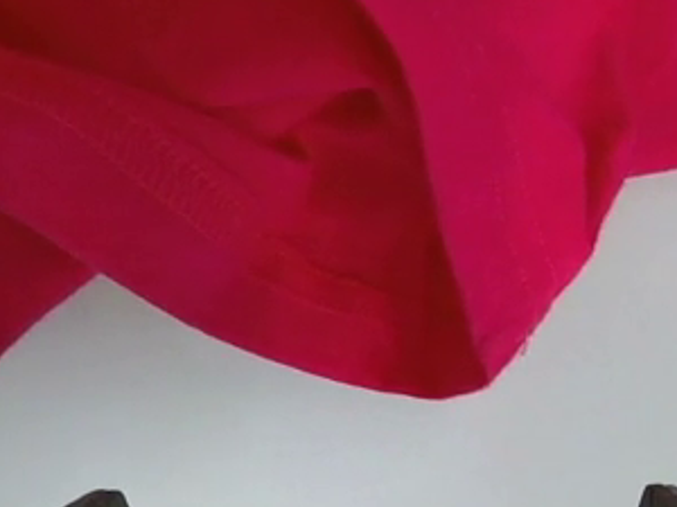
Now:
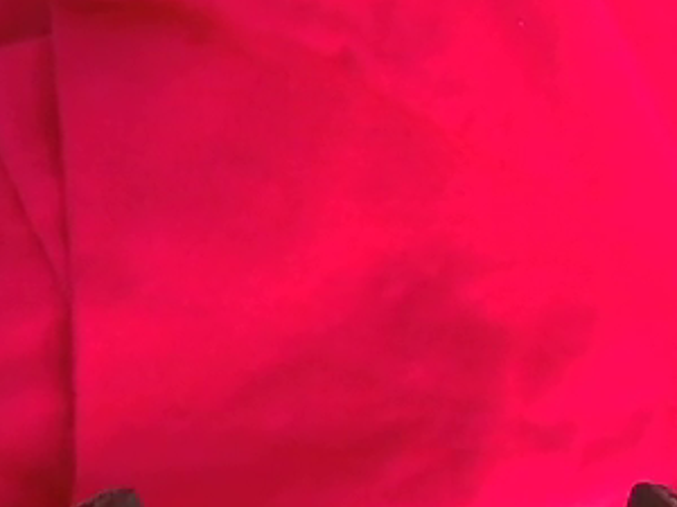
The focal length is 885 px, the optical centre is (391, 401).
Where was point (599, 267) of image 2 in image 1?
out of view
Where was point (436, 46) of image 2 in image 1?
out of view
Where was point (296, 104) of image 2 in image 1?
out of view
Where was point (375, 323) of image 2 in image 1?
out of view
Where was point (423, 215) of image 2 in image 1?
out of view
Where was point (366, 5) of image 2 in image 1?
out of view
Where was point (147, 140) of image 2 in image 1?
out of view
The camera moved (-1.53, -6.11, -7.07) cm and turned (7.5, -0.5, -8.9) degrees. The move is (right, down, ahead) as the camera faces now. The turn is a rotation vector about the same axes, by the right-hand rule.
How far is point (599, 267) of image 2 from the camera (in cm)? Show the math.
Same point in image 1: out of view, so can't triangulate
Estimated depth: about 23.1 cm
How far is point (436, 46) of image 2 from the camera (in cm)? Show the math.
Same point in image 1: out of view, so can't triangulate
Estimated depth: about 19.5 cm
